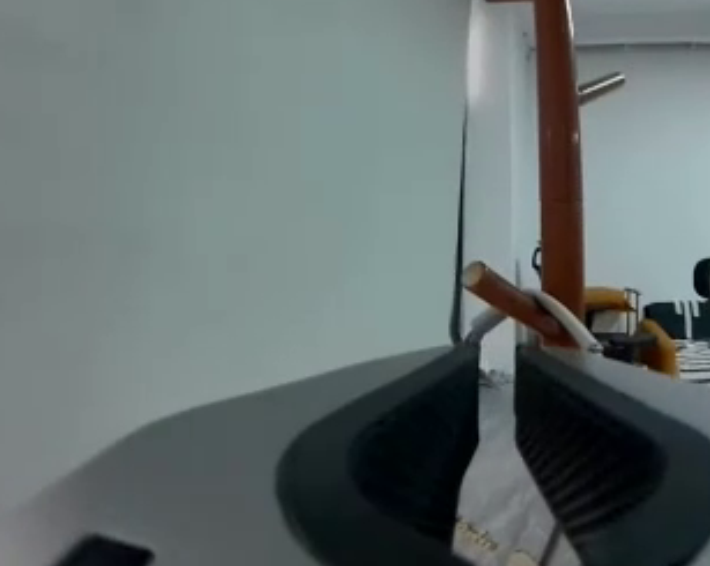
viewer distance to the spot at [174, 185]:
0.483 metres
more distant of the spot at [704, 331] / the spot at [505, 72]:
the spot at [704, 331]
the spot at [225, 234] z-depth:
0.569 metres
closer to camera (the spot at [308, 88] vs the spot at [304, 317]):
the spot at [308, 88]
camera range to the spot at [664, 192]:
1.813 metres
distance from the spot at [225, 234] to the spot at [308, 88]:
0.328 metres
